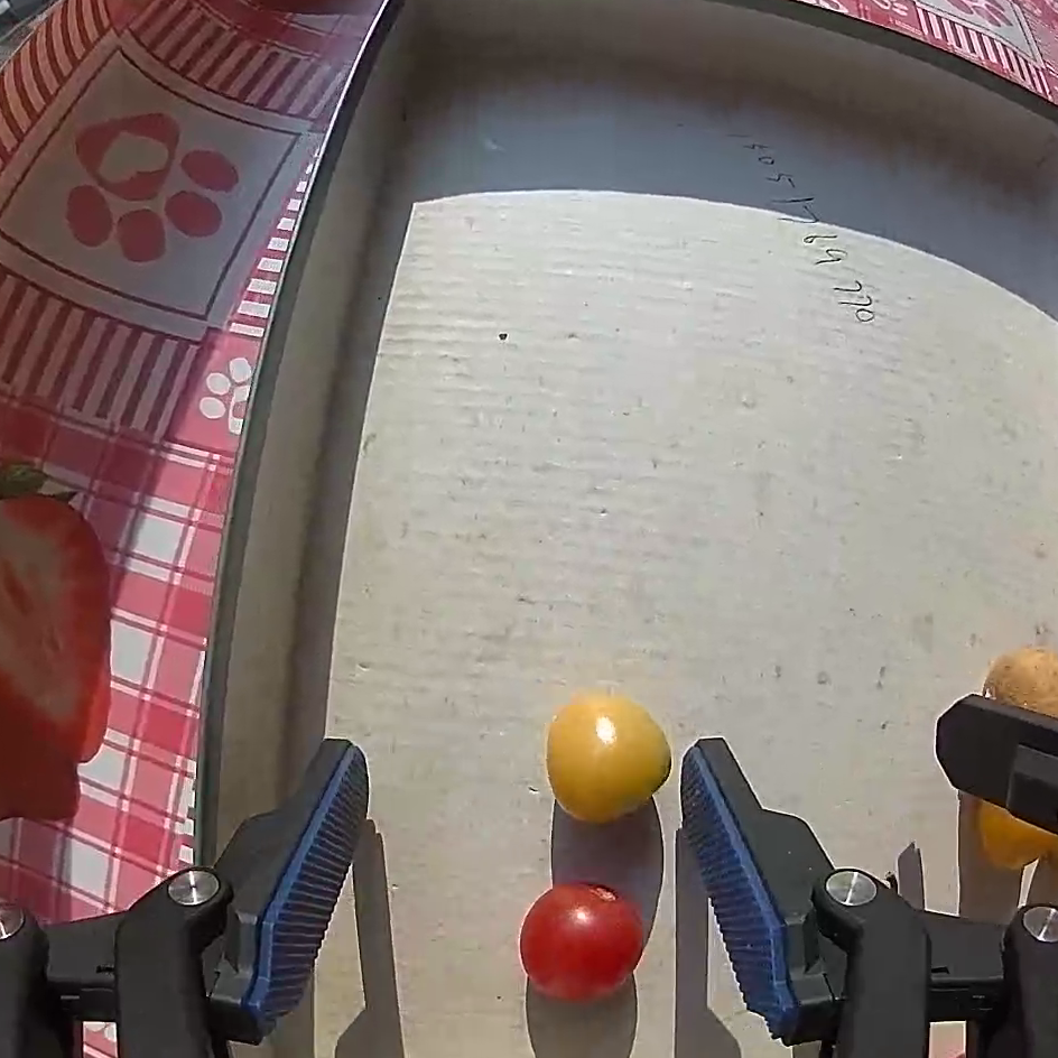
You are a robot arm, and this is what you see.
Exceeds 5 centimeters in width: the round yellow-green fruit at (x=606, y=746)?
no
Which is further into the scene, the white tray or the round yellow-green fruit at (x=606, y=746)?
From the camera's viewpoint, the farther of the white tray and the round yellow-green fruit at (x=606, y=746) is the white tray.
